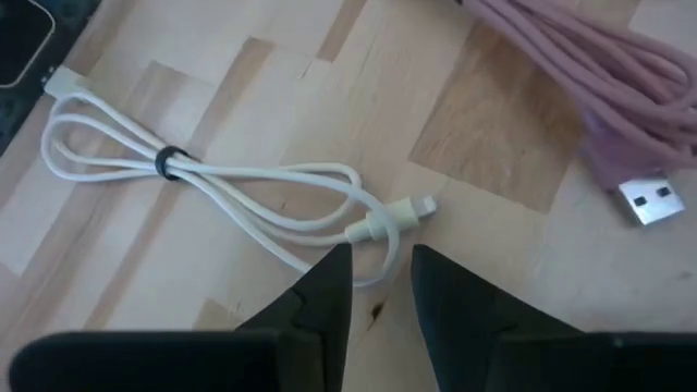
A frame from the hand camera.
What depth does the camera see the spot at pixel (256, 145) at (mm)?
137 mm
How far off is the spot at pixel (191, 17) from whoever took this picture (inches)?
6.5 in
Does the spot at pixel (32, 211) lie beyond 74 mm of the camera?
yes
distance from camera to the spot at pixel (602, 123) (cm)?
9.7 cm
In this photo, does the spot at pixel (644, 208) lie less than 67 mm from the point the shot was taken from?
no
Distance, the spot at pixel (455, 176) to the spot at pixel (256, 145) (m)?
0.076 m
